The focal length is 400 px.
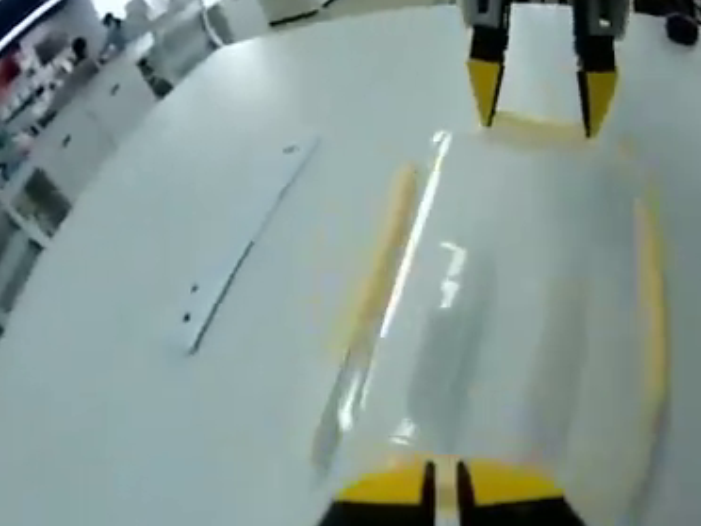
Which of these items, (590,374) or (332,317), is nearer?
(590,374)

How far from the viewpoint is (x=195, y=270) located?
0.40m

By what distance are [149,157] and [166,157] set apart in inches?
2.88

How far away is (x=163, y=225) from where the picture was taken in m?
0.48

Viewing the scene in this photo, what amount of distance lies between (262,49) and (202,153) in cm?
40.7

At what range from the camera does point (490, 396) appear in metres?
0.23

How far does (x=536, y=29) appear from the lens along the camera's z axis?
501 millimetres

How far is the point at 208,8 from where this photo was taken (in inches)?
88.27

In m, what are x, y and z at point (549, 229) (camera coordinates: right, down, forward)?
(0.153, -0.028, 0.281)

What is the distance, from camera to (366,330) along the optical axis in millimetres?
286

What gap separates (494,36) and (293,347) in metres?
0.26

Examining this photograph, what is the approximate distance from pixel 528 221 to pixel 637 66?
1.092 ft

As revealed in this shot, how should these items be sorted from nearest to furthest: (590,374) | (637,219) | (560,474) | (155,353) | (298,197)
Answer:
1. (560,474)
2. (590,374)
3. (637,219)
4. (155,353)
5. (298,197)

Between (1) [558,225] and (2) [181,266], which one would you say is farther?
(2) [181,266]

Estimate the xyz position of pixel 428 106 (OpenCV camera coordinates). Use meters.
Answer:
(0.085, -0.184, 0.434)

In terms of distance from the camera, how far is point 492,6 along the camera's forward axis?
0.614 ft

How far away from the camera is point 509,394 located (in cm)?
22.1

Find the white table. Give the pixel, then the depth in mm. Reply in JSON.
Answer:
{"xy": [114, 393], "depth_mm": 348}
